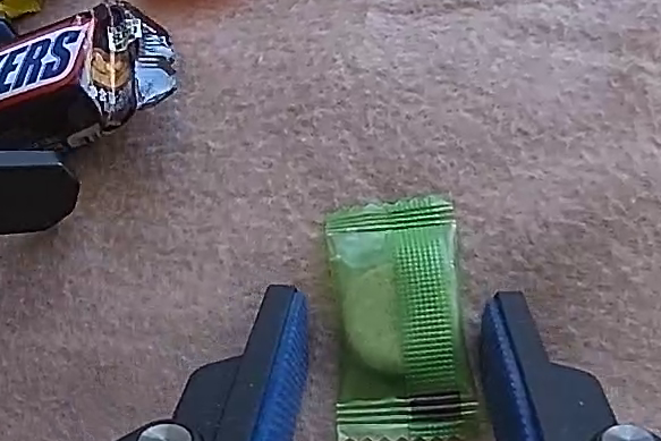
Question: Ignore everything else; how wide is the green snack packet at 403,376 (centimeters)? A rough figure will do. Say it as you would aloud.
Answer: Two centimetres

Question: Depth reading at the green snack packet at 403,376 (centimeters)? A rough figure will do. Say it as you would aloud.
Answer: Twelve centimetres

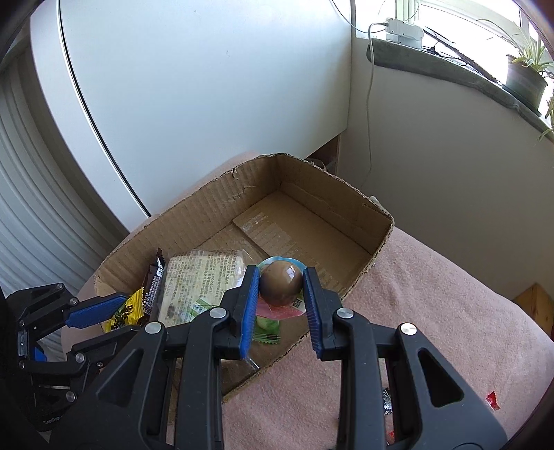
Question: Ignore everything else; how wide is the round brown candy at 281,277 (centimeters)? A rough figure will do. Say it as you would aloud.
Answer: Two centimetres

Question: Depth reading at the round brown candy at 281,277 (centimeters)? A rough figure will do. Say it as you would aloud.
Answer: Eleven centimetres

